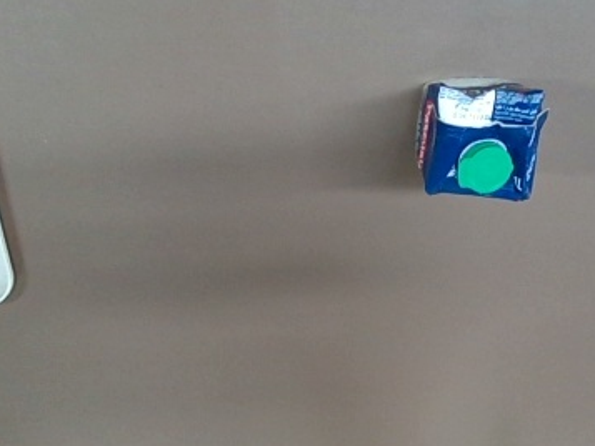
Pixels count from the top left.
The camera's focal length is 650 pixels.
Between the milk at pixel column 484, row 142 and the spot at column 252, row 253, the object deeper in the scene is the spot at column 252, row 253.
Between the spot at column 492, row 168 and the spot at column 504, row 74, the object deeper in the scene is the spot at column 504, row 74.
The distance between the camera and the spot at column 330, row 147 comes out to 0.600 m.
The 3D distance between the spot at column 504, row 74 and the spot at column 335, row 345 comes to 0.308 m.
